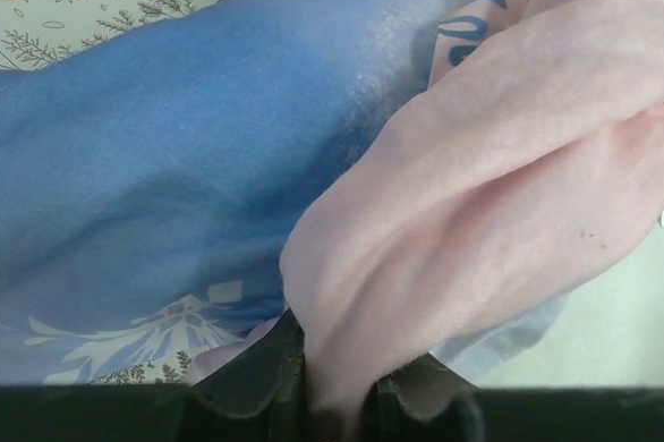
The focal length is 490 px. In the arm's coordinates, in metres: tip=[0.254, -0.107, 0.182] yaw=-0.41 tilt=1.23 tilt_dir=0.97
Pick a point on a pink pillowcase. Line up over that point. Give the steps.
Pink pillowcase: at (500, 181)
Where the gripper would land: (340, 304)
Error right in the image: about 0.007 m
Error up in the image: about 0.018 m
Image right, in the arm's axes = (cos(yaw), sin(yaw)) = (cos(-0.41), sin(-0.41)) = (0.917, -0.399)
Image up, in the arm's axes = (-sin(yaw), cos(yaw)) = (0.399, 0.917)
Move = error right * image right + error up * image up = 0.007 * (0.917, -0.399) + 0.018 * (0.399, 0.917) = (0.014, 0.014) m
Target = tip + move = (0.254, -0.107) + (0.014, 0.014) = (0.268, -0.093) m
Length of the move = sqrt(0.014^2 + 0.014^2) = 0.01980 m
Already lined up (within 0.02 m)? 0.01980 < 0.02, so yes
